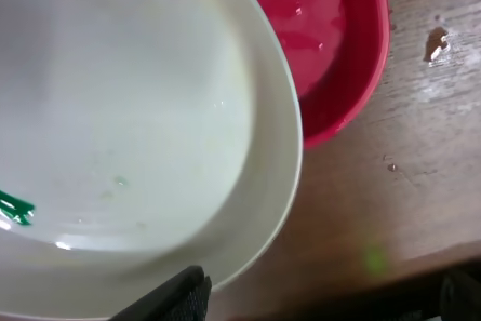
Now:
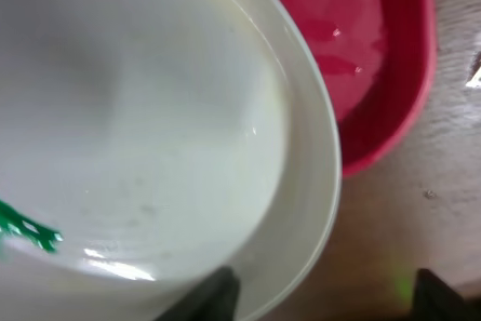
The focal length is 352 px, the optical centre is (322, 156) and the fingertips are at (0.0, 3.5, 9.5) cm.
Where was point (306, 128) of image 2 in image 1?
[271, 99]
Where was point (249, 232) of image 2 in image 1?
[220, 203]
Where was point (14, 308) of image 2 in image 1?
out of view
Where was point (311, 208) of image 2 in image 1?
[277, 176]
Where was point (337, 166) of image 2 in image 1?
[300, 138]
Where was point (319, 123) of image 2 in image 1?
[282, 96]
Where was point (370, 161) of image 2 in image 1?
[333, 133]
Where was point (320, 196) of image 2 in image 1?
[285, 163]
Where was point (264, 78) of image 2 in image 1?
[229, 52]
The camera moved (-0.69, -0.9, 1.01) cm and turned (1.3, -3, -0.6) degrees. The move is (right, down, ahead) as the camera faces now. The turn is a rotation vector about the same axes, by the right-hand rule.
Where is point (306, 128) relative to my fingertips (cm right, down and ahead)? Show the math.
Match in image 1: (271, 99)
Lens distortion: small
With the camera's turn undone = (271, 99) rotated by (-1.3, 3, 0.6) degrees = (290, 107)
Shift in y = 107 − 128 = -21 px
Pixels from centre = 107 − 156 = -49 px
Depth = (focal length × move down − pixels from centre × move ahead) / shift = (352 × (-0.9) − (-49) × 1.01) / (-21) = (-316.8 − (-49.49)) / (-21) = -267.31 / (-21) = 12.7 cm
Right of the camera = (x − centre x) × depth / focal length = (306 − 322) × 12.7 / 352 = -0.6 cm
Down from the camera = (y − centre y) × depth / focal length = (128 − 156) × 12.7 / 352 = -1.0 cm
Offset = (right, down, depth) − fingertips = (-0.6, -1.0, 12.7) − (0.0, 3.5, 9.5) = (-0.6, -4.5, 3.2) cm
Would closing now pinch that exact spot? no
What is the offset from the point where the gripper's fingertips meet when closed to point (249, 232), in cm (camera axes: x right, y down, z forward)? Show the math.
Match in image 1: (220, 203)
Lens distortion: small
With the camera's turn undone = (220, 203) rotated by (-1.3, 3, 0.6) degrees = (239, 209)
Shift in y = 209 − 232 = -23 px
Pixels from centre = 209 − 156 = 53 px
Depth = (focal length × move down − pixels from centre × move ahead) / shift = (352 × (-0.9) − 53 × 1.01) / (-23) = (-316.8 − 53.53) / (-23) = -370.33 / (-23) = 16.1 cm
Right of the camera = (x − centre x) × depth / focal length = (249 − 322) × 16.1 / 352 = -3.3 cm
Down from the camera = (y − centre y) × depth / focal length = (232 − 156) × 16.1 / 352 = 3.5 cm
Offset = (right, down, depth) − fingertips = (-3.3, 3.5, 16.1) − (0.0, 3.5, 9.5) = (-3.3, 0.0, 6.6) cm
Would closing now pinch that exact spot? no
